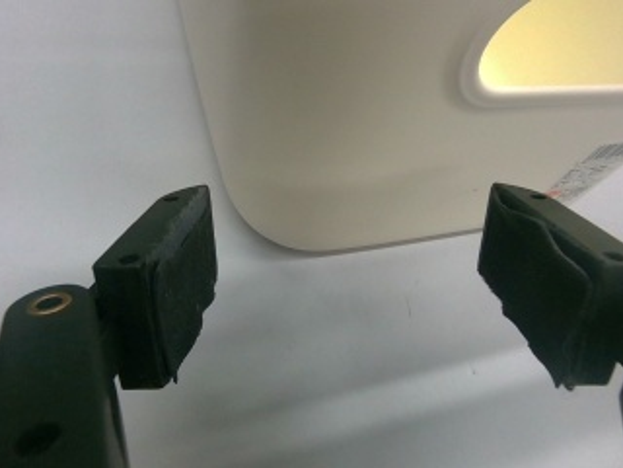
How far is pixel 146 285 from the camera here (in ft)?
0.243

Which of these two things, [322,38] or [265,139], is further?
[265,139]

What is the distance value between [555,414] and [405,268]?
75 millimetres

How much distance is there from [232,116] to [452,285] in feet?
0.362

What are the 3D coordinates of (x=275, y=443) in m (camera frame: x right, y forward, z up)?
(-0.011, 0.126, -0.063)

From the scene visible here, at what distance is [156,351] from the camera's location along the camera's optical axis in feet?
0.252

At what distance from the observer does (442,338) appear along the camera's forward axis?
15.7 cm

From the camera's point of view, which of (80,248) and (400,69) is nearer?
(400,69)

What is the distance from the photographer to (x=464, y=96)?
96mm

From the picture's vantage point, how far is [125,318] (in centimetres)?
7.5

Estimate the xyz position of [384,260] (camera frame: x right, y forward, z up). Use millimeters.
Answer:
(30, 171, -11)

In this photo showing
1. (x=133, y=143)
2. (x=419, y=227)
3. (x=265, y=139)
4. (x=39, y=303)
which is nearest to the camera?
(x=39, y=303)

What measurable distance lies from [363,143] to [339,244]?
54 millimetres

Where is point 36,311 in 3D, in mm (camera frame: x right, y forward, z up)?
(-46, 71, -13)

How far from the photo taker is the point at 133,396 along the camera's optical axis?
0.409ft

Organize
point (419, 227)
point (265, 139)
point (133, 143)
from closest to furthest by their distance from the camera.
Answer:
point (265, 139), point (419, 227), point (133, 143)

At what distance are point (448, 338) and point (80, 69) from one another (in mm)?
200

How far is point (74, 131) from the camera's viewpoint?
174 millimetres

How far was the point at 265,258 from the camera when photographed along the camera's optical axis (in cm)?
16.0

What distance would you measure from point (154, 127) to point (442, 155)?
0.128 meters

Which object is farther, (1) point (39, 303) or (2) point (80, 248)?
(2) point (80, 248)

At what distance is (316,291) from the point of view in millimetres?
157
